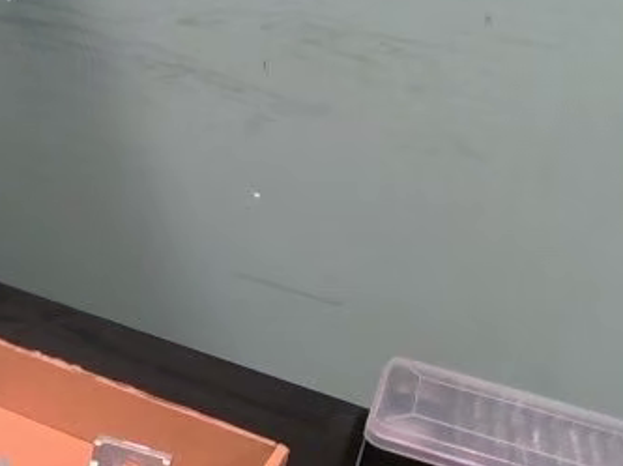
**Question:** what is distance of the spot at (x=2, y=64) to the camera
[m]
**Answer:** 0.790 meters.

**Question:** what depth is the spot at (x=43, y=130) at
[m]
**Answer:** 0.795 meters.

**Question:** How much distance separates the camera from the spot at (x=541, y=399)? [m]
**Answer:** 0.425 meters.

**Question:** Need the closer of the spot at (x=386, y=328) and the spot at (x=58, y=446) to the camera.
**Answer:** The spot at (x=58, y=446).

